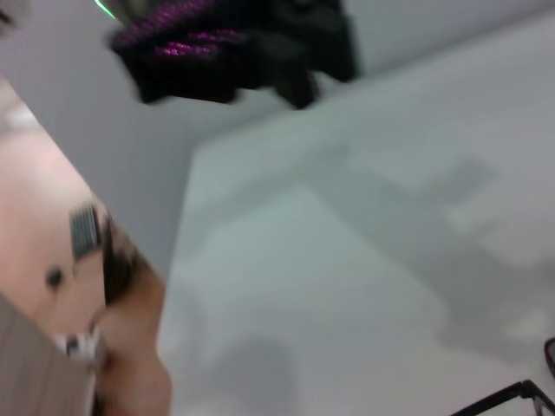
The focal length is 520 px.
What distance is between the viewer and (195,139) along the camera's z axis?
2.555 feet

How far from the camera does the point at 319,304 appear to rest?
16.68 inches

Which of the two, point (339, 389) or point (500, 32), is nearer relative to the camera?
point (339, 389)

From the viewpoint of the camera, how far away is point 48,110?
0.726 meters

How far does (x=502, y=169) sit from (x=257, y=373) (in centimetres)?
27.5

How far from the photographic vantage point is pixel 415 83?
63.5cm

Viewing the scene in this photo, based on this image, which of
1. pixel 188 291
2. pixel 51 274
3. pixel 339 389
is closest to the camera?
pixel 339 389

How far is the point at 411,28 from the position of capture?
0.687 meters

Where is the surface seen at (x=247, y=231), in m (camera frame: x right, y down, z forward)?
(-0.036, 0.023, 0.527)

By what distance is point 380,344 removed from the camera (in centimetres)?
37.5

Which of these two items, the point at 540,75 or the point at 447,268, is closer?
the point at 447,268

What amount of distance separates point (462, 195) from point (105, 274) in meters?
1.599

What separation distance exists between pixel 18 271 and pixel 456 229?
1.989 m

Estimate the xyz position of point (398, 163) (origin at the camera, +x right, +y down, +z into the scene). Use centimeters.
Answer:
(11.5, -4.6, 52.7)

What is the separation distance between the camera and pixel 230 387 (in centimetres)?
39.5

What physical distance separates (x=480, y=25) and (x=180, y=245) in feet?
1.575

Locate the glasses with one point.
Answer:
(506, 398)

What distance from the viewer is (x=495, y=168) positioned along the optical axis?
471 millimetres
